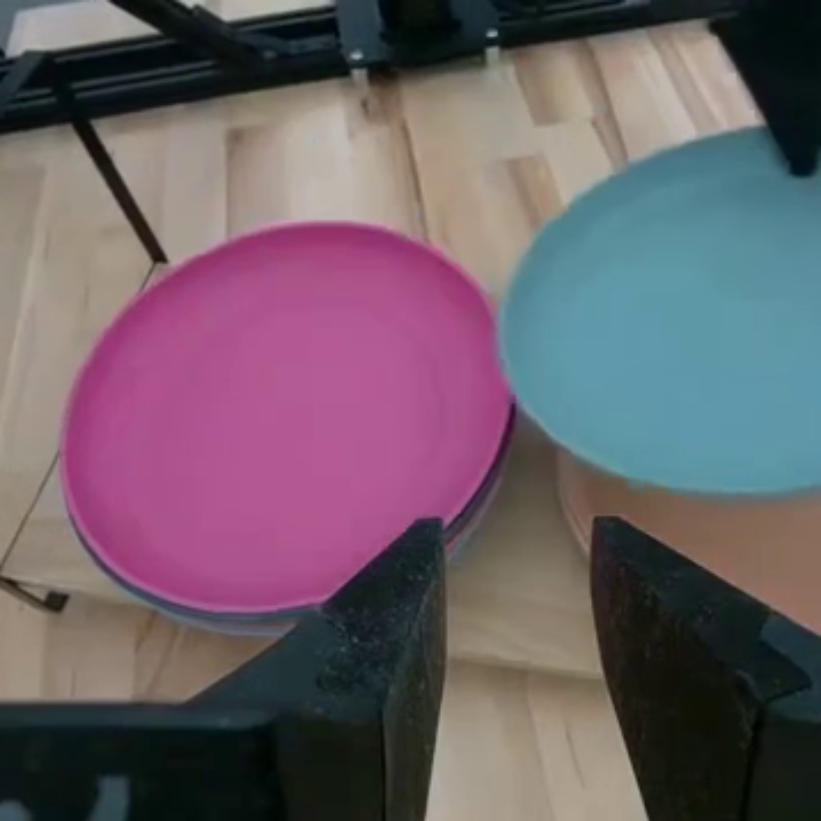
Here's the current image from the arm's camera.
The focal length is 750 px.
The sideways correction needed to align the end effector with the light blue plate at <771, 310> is 10.5 centimeters right.
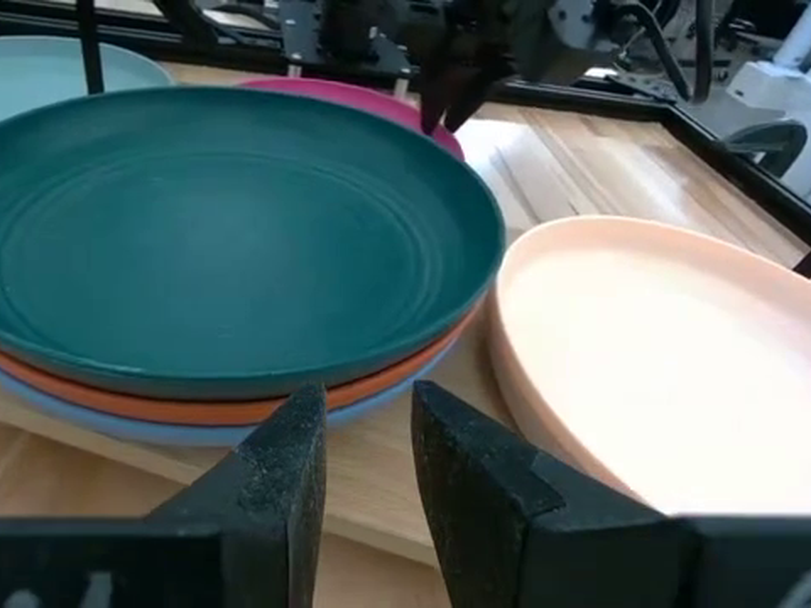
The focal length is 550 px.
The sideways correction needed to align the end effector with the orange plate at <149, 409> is 5.3 centimeters left.
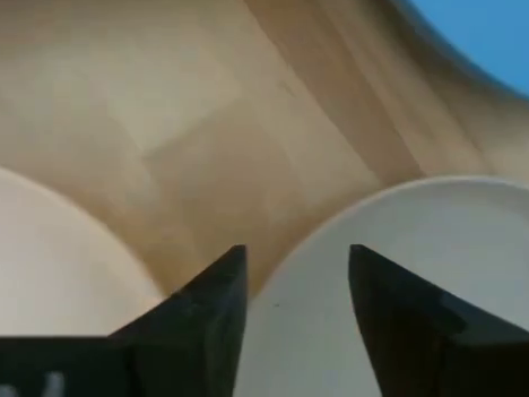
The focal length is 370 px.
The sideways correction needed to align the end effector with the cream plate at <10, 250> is 9.7 centimeters left.
